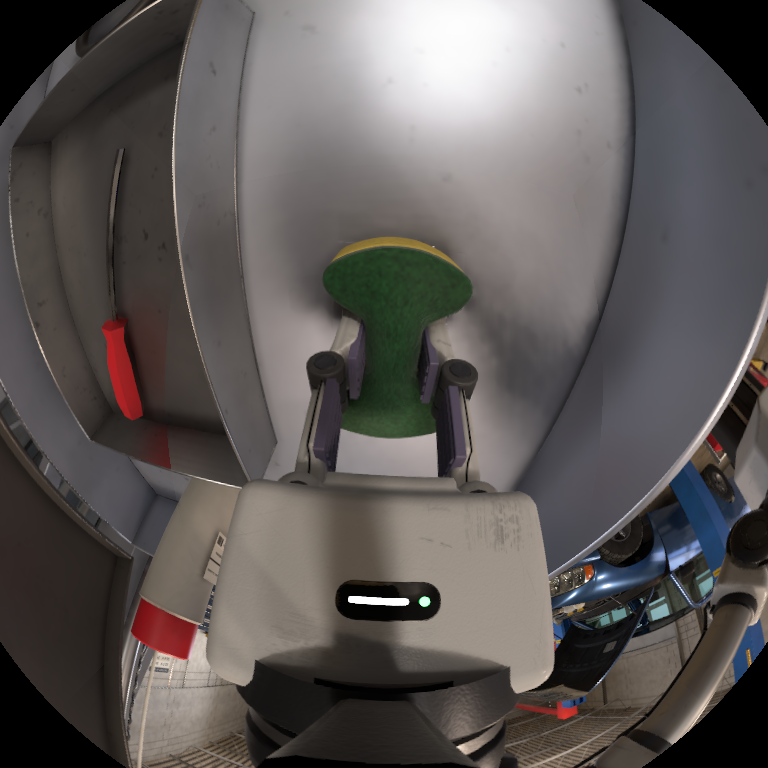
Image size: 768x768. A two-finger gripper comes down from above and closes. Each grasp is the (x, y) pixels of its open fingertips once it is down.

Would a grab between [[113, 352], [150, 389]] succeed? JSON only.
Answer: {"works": true}

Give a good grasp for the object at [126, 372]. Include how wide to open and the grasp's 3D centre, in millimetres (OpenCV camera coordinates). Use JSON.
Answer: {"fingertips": [[108, 312], [133, 316]], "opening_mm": 34, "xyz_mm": [-194, -51, 135]}

